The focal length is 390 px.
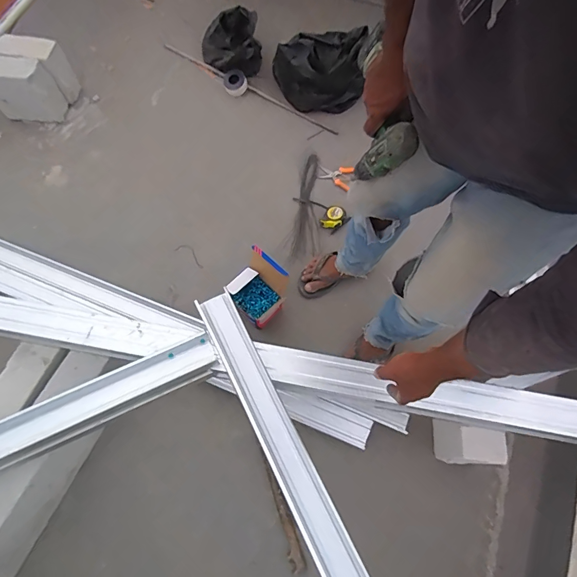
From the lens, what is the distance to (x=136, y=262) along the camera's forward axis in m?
1.275

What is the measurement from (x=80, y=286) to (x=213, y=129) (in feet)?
2.462

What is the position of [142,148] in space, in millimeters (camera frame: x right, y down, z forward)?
(-541, -519, 1458)

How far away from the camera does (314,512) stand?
74.7 cm

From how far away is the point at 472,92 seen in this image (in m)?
0.277

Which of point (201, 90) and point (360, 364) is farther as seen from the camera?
point (201, 90)

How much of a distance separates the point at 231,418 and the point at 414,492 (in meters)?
0.533

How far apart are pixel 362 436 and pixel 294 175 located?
0.894 m

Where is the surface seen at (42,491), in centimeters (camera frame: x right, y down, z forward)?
(-54.5, 45.0, 87.3)

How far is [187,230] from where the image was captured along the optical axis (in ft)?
4.397

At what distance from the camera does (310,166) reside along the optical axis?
140.4cm

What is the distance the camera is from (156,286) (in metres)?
1.229

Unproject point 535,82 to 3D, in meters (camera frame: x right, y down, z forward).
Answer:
(0.141, -0.118, 0.226)

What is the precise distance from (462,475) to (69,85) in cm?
181.4

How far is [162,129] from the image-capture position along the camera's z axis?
149.3 cm

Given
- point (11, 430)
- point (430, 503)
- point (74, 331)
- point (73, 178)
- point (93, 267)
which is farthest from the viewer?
point (73, 178)

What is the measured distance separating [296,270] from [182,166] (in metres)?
0.607

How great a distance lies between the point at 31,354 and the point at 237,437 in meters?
0.543

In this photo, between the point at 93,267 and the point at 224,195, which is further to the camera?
the point at 224,195

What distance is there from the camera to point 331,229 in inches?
50.86

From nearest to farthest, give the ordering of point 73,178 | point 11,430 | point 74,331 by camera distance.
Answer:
point 11,430 < point 74,331 < point 73,178

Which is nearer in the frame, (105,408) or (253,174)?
(105,408)

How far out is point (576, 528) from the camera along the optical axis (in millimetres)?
840
